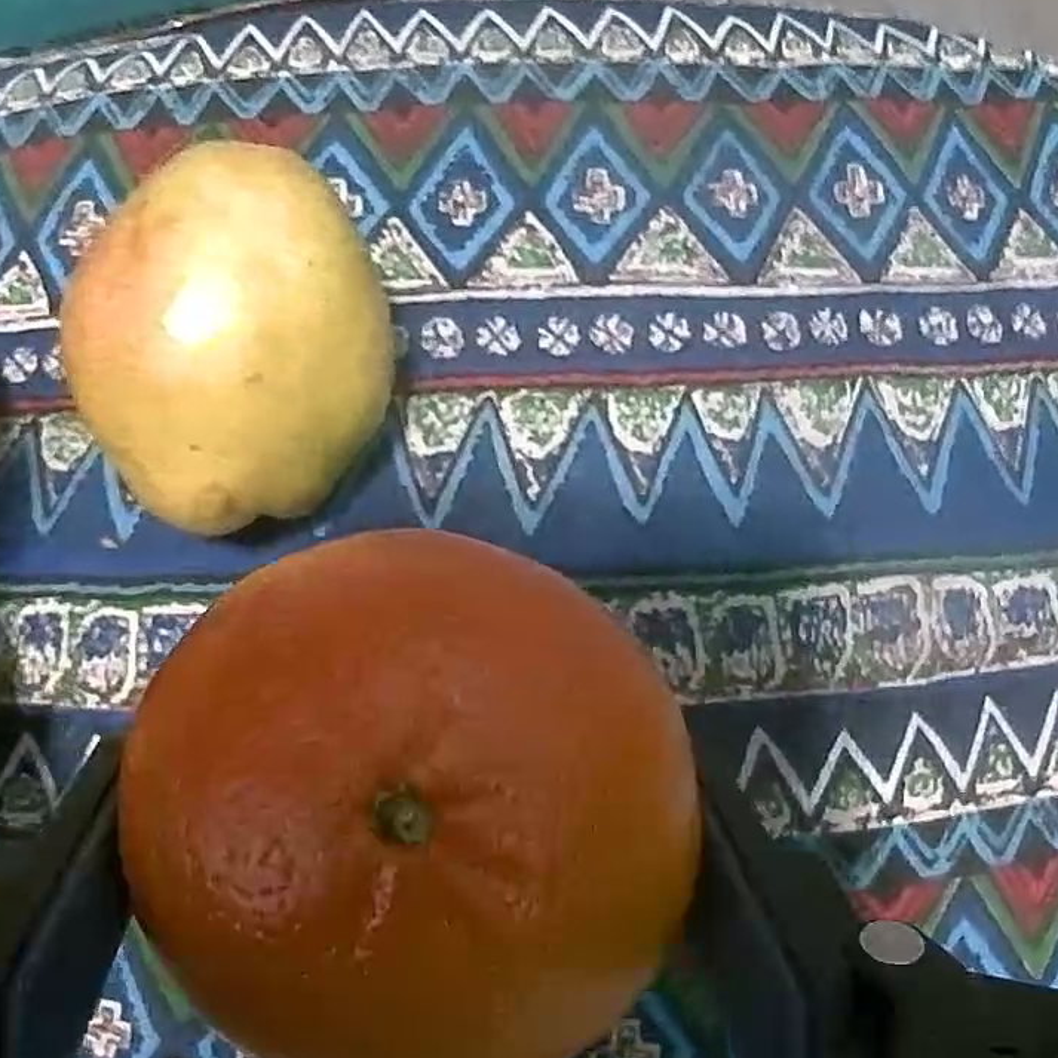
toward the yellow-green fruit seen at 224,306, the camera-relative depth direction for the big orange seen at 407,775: farther
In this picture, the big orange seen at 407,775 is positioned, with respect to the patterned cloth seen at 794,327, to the left.
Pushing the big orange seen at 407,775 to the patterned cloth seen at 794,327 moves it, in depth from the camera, farther
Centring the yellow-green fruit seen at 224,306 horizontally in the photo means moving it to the right.
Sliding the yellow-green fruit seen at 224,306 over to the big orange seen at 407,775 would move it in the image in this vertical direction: down.
